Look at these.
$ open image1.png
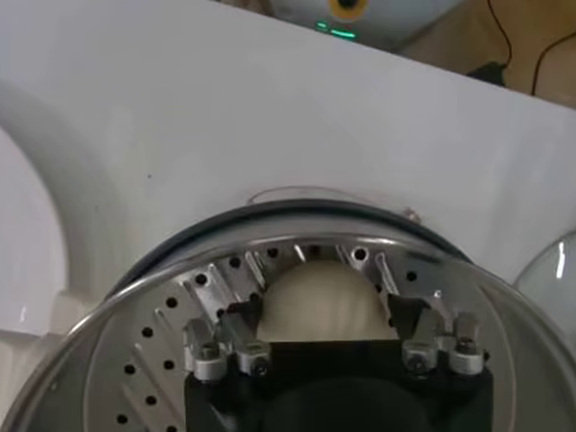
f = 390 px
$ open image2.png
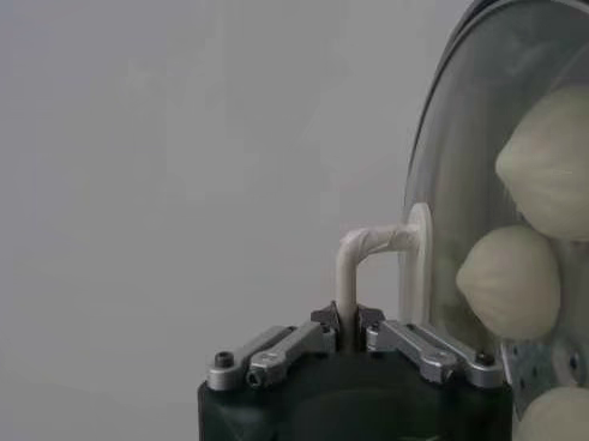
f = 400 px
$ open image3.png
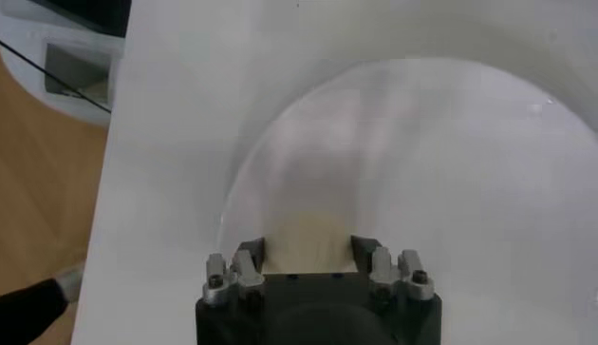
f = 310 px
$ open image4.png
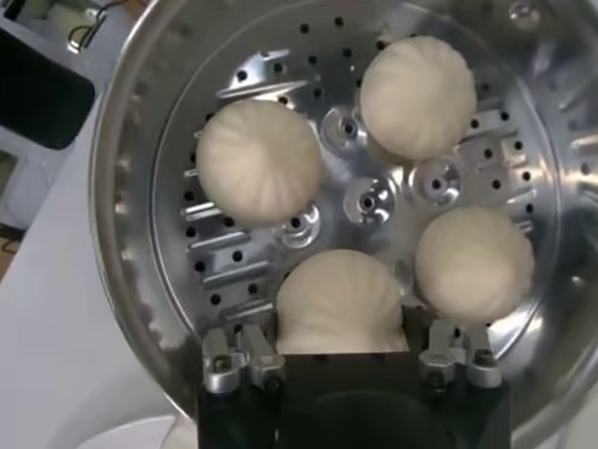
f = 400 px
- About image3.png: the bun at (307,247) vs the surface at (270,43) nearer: bun at (307,247)
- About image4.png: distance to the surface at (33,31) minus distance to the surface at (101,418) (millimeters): 584
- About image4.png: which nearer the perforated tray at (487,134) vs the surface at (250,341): surface at (250,341)
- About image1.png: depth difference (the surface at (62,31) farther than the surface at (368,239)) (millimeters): 134
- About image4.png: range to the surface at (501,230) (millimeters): 231
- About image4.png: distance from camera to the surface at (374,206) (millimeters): 272
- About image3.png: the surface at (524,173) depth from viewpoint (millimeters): 243
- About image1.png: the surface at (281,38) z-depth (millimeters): 348
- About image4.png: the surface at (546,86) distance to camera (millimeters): 253
